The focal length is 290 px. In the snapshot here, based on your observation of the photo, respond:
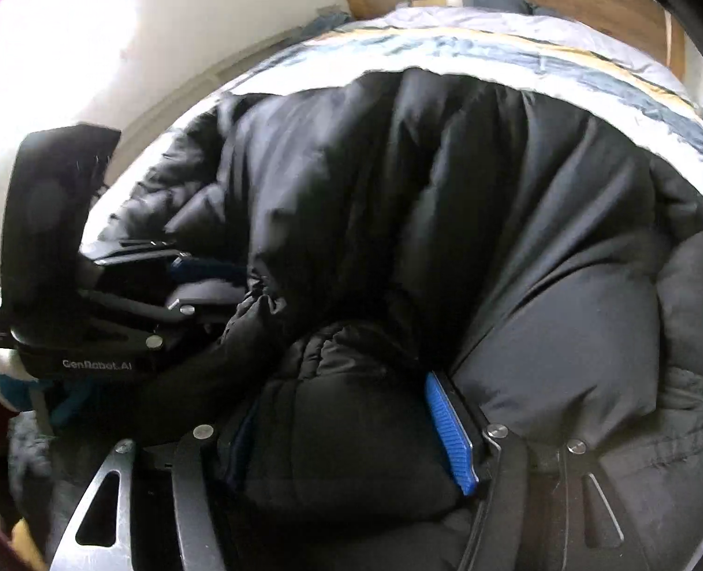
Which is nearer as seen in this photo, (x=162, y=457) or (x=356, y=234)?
(x=162, y=457)

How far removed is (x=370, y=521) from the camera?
62 mm

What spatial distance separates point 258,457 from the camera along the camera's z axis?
74 millimetres

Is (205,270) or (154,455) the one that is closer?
(154,455)

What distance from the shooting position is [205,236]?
6.60 inches

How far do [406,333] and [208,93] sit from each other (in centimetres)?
163.6

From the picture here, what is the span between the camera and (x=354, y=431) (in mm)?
81

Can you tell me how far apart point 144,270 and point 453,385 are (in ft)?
0.472

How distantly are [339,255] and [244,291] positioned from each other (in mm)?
50

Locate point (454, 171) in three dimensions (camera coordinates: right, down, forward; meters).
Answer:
(0.042, -0.047, 0.105)

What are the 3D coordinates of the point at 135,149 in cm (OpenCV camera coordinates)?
(-97.7, -63.9, 92.4)

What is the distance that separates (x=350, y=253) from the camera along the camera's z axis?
11.8cm

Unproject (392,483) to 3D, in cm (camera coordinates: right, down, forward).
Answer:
(1.2, 5.7, 6.8)

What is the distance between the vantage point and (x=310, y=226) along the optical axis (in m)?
0.115

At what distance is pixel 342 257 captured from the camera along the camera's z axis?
0.118 meters

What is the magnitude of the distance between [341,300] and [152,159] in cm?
71.1

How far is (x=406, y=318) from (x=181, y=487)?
101 millimetres

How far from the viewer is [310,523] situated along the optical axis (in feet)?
0.202

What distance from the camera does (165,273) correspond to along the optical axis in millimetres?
116

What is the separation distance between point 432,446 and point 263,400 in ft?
0.197
